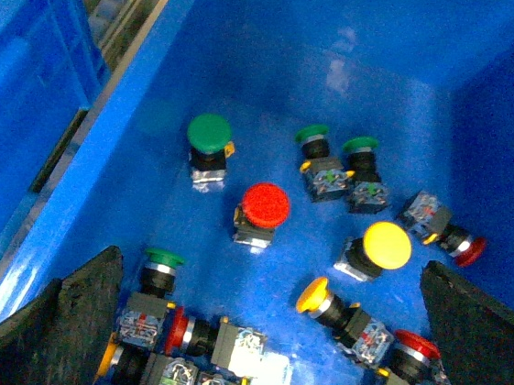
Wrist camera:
Question: How wide is the yellow cap at column 388, row 246, so I know how far to open the claw (millimetres)? No need to be exact.
Answer: Roughly 38 millimetres.

Question: Distance from camera: which is greater, the blue box at column 369, row 42 or the yellow cap at column 388, row 246?
Answer: Probably the blue box.

